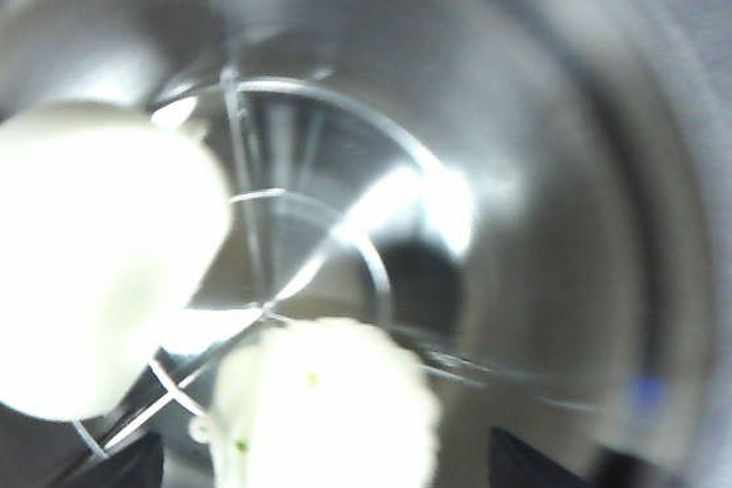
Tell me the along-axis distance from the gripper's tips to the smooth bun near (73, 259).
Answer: Approx. 0.7 centimetres
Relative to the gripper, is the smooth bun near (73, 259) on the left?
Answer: Yep
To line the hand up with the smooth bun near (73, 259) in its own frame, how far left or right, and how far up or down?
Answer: Left by 5.0 centimetres, then up by 4.0 centimetres
